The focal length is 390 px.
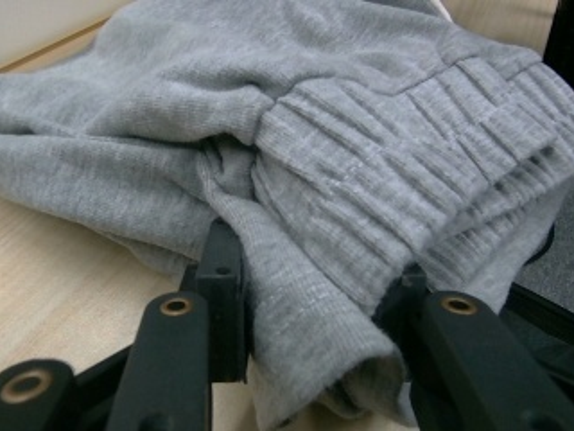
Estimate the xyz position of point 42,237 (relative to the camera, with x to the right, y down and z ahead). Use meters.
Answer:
(-0.080, 0.007, 0.122)

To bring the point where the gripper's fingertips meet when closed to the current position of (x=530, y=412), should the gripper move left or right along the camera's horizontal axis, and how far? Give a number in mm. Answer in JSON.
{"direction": "right", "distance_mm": 27}

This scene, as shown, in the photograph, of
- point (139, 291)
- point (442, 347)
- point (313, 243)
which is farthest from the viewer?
point (139, 291)

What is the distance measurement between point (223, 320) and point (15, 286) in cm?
7.9

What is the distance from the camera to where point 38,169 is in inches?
3.93

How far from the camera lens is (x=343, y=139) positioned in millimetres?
88

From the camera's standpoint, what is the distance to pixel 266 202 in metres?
0.092

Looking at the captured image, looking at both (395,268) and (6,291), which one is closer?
(395,268)

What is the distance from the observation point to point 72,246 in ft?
0.398

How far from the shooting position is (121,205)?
0.097 meters

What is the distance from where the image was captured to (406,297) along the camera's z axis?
0.077 metres

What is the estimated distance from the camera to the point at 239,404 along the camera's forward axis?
8.8 cm

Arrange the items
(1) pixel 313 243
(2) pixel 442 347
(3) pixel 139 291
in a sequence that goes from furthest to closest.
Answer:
(3) pixel 139 291
(1) pixel 313 243
(2) pixel 442 347

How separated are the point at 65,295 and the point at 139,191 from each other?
0.141 ft

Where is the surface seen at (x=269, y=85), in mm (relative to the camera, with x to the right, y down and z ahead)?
(-4, -32, 94)

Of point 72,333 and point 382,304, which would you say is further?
point 72,333

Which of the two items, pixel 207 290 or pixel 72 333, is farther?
pixel 72 333

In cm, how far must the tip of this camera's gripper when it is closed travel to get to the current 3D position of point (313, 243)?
2.8

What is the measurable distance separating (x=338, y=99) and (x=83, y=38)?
0.562 feet

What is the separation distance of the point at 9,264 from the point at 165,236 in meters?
0.060

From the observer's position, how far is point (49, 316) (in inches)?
4.19

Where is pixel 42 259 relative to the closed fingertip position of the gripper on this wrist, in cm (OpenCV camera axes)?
(-8.0, 0.7, 0.4)

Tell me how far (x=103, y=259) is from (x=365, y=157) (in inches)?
3.33

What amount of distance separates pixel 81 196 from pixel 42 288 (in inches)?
1.44

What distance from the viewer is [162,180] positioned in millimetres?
97

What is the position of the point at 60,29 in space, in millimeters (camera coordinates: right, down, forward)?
(-115, -94, 187)

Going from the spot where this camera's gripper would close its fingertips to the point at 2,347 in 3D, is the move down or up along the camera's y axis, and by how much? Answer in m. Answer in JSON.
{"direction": "down", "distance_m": 0.030}
